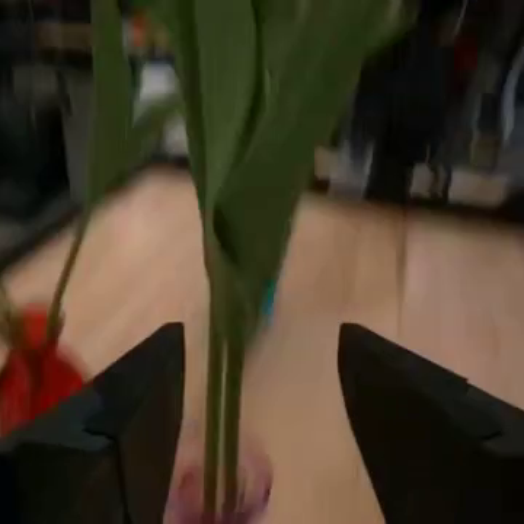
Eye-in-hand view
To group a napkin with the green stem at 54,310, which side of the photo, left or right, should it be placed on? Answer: left
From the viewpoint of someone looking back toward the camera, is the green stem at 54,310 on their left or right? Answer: right
